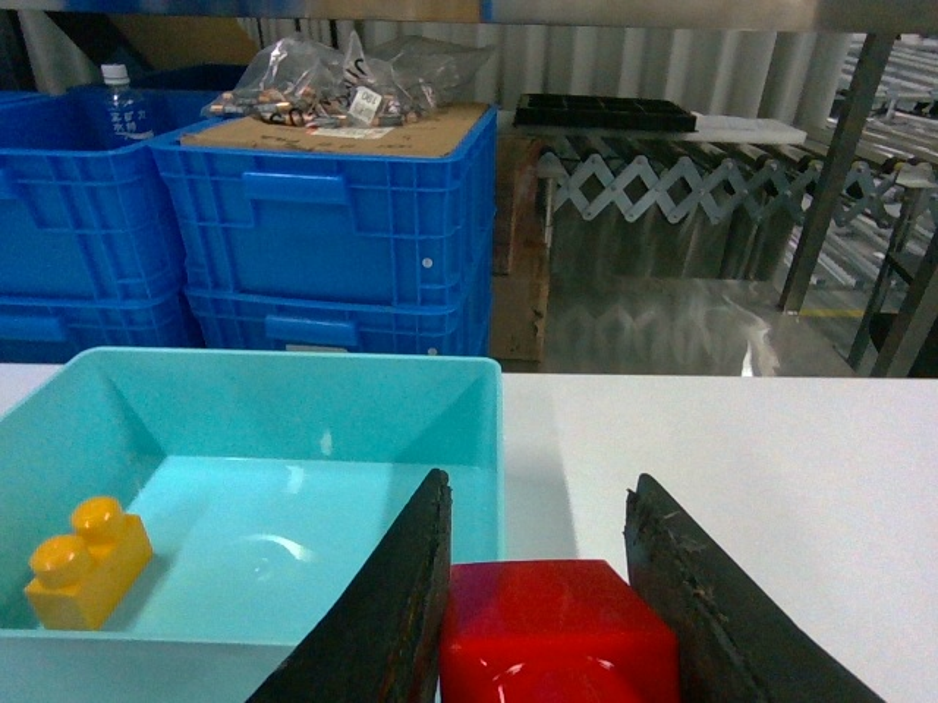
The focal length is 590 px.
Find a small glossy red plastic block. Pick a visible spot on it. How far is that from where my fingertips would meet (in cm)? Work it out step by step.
Where the fingertips would meet: pixel (528, 498), depth ≈ 10.1 cm
Small glossy red plastic block: pixel (554, 633), depth ≈ 7.6 cm
Ahead = object depth - fingertip depth = 7.6 - 10.1 = -2.5 cm
Right of the fingertips ≈ 0.1 cm
Down from the fingertips ≈ 1.2 cm
Straight-line distance = sqrt(ahead^2 + right^2 + down^2) = sqrt((-2.5)^2 + 0.1^2 + 1.2^2) = 2.8 cm
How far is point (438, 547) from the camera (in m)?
0.08
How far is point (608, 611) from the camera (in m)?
0.08
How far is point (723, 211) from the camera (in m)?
1.46
